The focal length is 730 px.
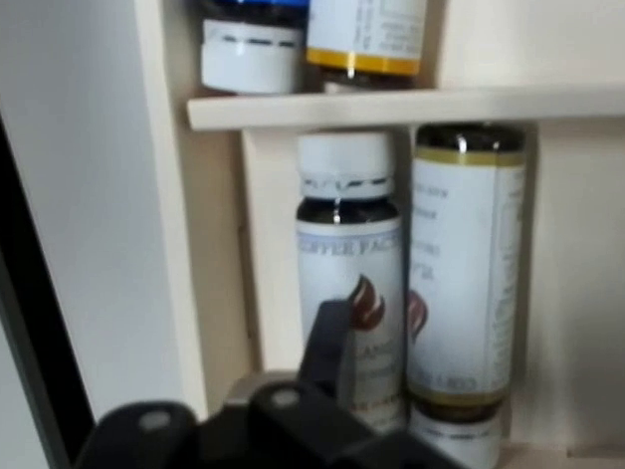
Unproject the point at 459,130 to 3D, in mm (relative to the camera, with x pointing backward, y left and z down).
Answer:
(-147, -30, -21)

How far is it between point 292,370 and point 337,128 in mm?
66

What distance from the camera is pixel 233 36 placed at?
6.00 inches

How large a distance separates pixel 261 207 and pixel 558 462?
0.097 metres

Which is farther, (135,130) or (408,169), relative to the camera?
(135,130)

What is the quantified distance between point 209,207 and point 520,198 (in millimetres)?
70

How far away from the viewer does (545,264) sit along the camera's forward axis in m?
0.167

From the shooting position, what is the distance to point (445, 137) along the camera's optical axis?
0.485 feet

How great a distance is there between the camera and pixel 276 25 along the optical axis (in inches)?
5.96

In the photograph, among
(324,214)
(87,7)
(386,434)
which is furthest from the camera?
(87,7)

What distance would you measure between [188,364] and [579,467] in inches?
3.85

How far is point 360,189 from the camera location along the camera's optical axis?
15.7 centimetres

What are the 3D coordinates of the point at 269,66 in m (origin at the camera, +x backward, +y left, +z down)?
(-0.153, 0.008, -0.034)

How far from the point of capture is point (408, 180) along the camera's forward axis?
16.4 cm

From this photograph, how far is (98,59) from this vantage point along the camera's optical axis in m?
0.190

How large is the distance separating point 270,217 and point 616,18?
0.304 ft

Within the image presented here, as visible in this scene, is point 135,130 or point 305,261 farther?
point 135,130

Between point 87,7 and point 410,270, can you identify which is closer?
point 410,270

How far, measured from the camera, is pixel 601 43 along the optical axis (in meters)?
0.152

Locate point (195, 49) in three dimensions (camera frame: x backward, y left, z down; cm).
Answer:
(-16.1, 2.4, -3.9)

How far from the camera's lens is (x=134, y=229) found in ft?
0.647

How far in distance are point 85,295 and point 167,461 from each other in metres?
0.113

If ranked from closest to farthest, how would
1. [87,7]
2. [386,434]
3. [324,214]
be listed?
[386,434], [324,214], [87,7]
